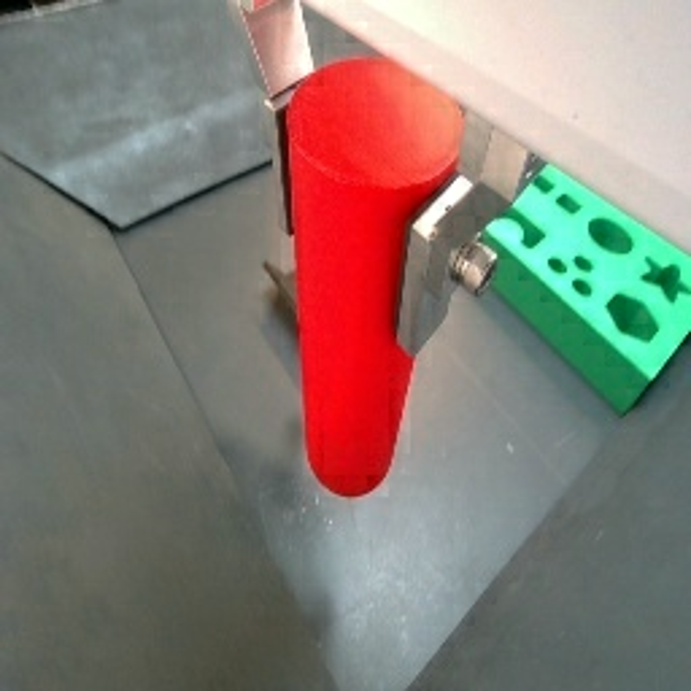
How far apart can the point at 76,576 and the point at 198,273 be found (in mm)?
322

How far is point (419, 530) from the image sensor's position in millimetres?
366

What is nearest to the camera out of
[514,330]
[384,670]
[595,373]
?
[384,670]

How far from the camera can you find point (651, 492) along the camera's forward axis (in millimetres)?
330

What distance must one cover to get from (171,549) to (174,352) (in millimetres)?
203

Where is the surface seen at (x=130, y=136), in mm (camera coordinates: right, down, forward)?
(-267, -203, 540)

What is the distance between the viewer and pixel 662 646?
23.9cm

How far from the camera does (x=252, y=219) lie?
56.1 centimetres

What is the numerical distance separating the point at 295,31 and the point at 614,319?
1.540 ft

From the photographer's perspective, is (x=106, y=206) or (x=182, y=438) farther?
(x=106, y=206)

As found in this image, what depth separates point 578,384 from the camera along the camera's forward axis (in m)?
0.45

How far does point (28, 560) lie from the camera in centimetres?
21.8

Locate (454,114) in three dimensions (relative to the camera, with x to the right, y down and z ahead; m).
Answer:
(0.033, -0.049, 0.118)

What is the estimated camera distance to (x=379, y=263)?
12.2cm

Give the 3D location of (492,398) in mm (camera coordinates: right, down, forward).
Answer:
(161, 41, 437)

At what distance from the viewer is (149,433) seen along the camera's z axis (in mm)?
338

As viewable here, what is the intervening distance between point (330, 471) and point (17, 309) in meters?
0.29

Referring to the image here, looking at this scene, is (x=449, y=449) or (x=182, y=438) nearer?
(x=182, y=438)

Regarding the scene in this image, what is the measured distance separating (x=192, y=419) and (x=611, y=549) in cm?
34.8

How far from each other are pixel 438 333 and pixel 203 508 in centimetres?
28.8

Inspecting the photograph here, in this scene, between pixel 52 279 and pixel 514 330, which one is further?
pixel 514 330

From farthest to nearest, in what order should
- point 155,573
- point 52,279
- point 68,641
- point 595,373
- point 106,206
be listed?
point 106,206 > point 595,373 > point 52,279 > point 155,573 > point 68,641

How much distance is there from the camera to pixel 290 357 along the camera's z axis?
452mm
